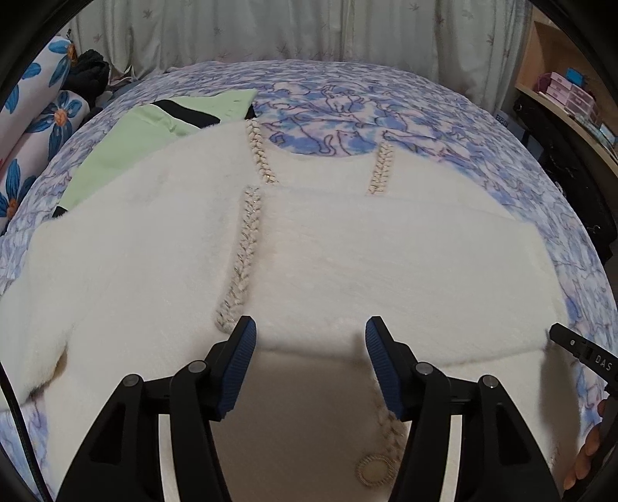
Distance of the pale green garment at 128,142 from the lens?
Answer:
roughly 238 mm
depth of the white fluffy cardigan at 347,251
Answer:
roughly 188 mm
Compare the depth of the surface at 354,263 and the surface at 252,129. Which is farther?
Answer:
the surface at 252,129
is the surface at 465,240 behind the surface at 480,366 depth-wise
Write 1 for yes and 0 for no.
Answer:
1
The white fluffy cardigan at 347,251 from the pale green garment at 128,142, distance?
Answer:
roughly 338 mm
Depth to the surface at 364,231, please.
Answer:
roughly 202 mm
